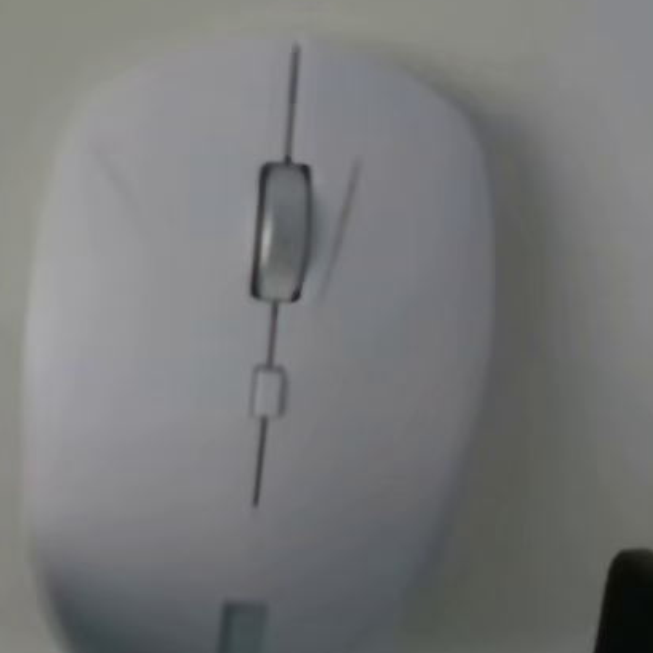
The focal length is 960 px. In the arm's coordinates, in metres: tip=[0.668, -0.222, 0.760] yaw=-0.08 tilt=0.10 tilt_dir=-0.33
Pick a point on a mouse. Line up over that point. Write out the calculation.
Mouse: pixel (257, 383)
Spot straight below the gripper: (211, 528)
Gap right in the picture: about 0.006 m
Gap up in the picture: about 0.020 m
Picture right, in the arm's axes = (cos(yaw), sin(yaw)) = (cos(-0.08), sin(-0.08)) = (0.997, -0.080)
Picture up, in the arm's axes = (-sin(yaw), cos(yaw)) = (0.080, 0.997)
Move = gap right * picture right + gap up * picture up = 0.006 * (0.997, -0.080) + 0.020 * (0.080, 0.997) = (0.008, 0.019) m
New position = tip + move = (0.668, -0.222) + (0.008, 0.019) = (0.676, -0.203) m
Length of the move = sqrt(0.008^2 + 0.019^2) = 0.021 m
Already lined up (within 0.02 m)? 0.021 >= 0.02, so no
